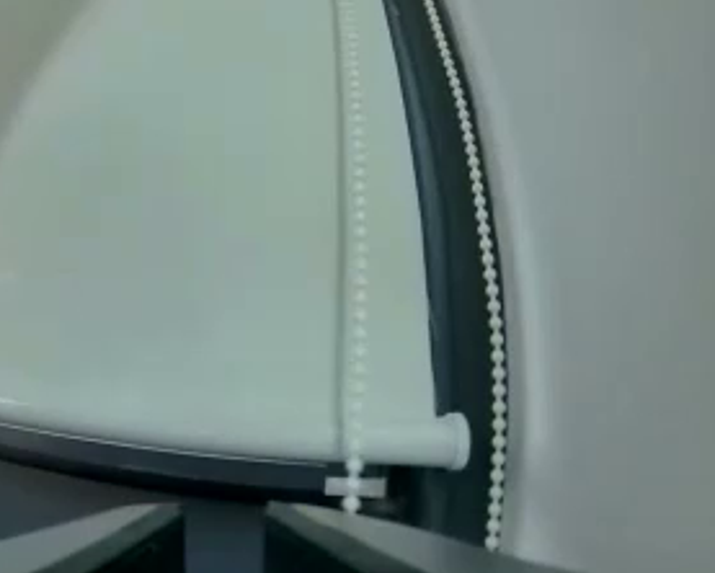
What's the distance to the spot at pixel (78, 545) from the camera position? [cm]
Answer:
5.6 cm.
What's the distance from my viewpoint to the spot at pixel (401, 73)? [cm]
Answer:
22.2 cm.
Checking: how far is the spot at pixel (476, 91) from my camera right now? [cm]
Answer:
21.5 cm.
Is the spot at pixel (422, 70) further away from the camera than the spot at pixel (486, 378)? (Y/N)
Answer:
Y.
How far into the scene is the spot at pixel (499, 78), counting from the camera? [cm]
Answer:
19.0 cm.
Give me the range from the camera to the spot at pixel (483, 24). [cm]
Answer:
19.6 cm.
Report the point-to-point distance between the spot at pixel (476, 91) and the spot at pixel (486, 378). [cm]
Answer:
15.1 cm.
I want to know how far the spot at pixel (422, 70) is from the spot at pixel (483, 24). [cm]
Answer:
4.3 cm.
